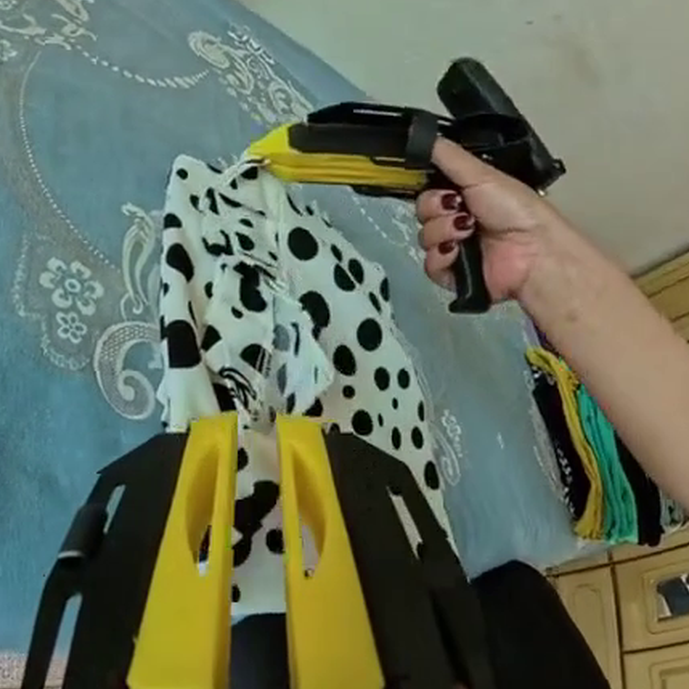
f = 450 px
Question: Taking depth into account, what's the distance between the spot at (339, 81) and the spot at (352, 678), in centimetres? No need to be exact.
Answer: Approximately 117 centimetres.

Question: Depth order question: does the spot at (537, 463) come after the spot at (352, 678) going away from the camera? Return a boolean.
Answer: True

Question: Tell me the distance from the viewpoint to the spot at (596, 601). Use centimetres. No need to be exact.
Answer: Approximately 179 centimetres.

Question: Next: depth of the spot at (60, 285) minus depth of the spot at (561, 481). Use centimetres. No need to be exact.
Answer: Approximately -67 centimetres.

